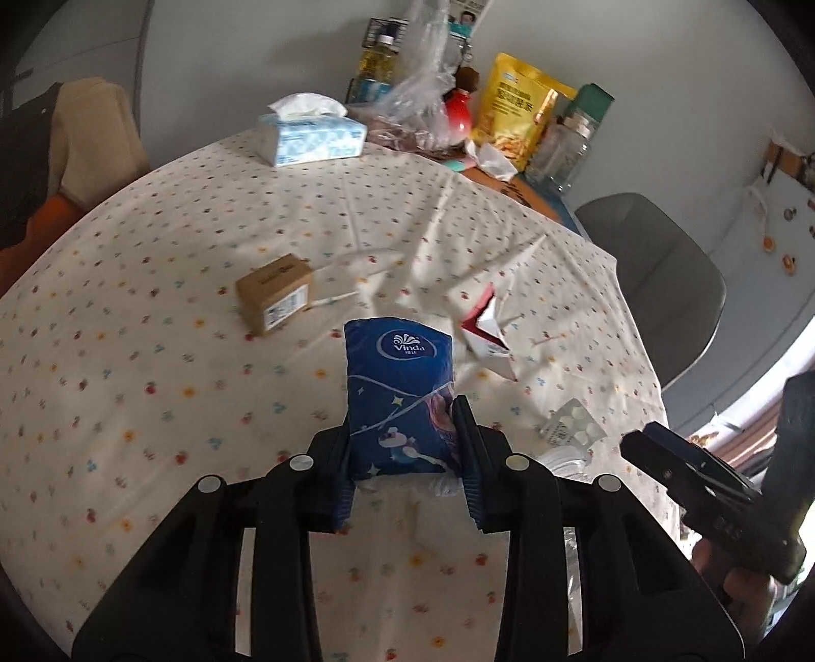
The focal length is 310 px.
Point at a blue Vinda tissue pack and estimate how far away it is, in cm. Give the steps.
Pixel: (400, 361)
Opposite edges: (347, 399), (453, 394)
Apparent span = √((453 - 347)² + (399 - 394)²) = 106 px
Physical span ≈ 3.7 cm
Distance from the camera = focal length × physical span / apparent span = 310 × 3.7 / 106 = 10.8 cm
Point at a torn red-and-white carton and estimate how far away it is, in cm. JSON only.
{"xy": [482, 332], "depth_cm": 23.4}
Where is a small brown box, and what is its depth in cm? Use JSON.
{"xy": [273, 293], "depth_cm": 16.6}
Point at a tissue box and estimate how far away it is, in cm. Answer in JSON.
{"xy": [326, 136], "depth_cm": 35.0}
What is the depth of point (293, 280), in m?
0.176
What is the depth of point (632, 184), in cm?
74.7
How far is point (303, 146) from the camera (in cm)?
33.9
